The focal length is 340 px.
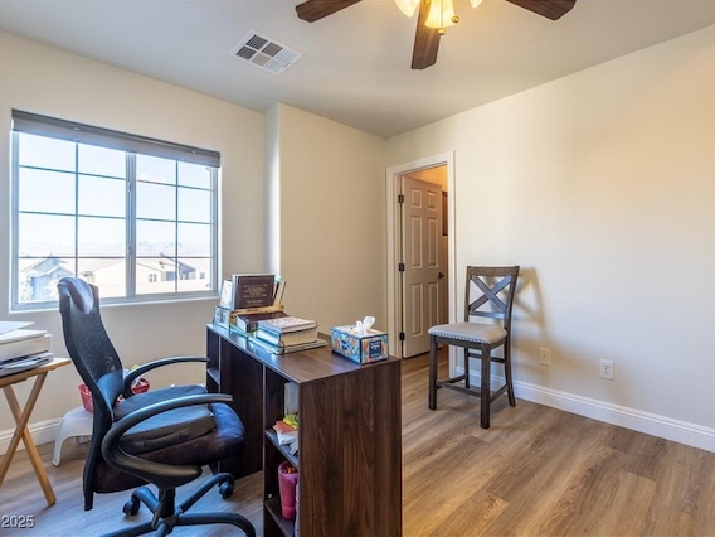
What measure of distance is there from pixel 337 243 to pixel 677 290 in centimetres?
249

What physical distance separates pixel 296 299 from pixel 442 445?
1.61 m

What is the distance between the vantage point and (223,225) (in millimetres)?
2841

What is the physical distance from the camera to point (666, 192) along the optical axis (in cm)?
200

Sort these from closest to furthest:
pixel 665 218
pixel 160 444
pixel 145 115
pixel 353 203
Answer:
pixel 160 444, pixel 665 218, pixel 145 115, pixel 353 203

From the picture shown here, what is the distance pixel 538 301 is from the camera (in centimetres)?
256

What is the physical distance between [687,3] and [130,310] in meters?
3.71

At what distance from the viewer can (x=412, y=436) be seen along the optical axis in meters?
2.12

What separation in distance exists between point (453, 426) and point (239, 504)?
1342mm

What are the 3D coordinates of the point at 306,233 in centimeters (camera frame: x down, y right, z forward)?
(-31, -45, 302)

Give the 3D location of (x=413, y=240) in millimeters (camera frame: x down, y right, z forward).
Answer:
(-314, 629, 3765)

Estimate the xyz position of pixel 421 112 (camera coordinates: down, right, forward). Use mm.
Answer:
(-1387, 572, 3020)

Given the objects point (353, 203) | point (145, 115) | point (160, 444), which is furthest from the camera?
point (353, 203)

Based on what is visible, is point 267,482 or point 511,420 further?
point 511,420

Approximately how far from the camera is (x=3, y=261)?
2.00 metres

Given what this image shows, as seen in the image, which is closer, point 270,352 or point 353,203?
point 270,352

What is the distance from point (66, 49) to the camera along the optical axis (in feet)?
7.14

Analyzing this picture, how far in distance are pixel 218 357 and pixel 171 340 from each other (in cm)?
97

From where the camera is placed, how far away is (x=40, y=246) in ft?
7.11

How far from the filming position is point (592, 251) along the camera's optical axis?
7.53ft

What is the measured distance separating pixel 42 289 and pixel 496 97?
3471 millimetres

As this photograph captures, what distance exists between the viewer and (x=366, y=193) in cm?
354

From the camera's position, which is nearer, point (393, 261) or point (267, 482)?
point (267, 482)
